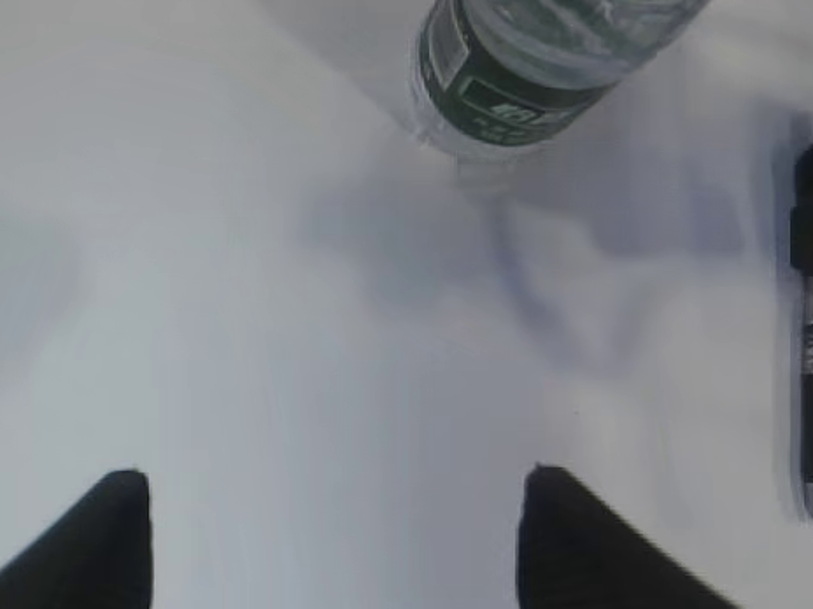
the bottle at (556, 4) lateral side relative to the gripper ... right
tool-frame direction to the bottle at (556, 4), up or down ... up
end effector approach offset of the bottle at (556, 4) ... 4.0 inches
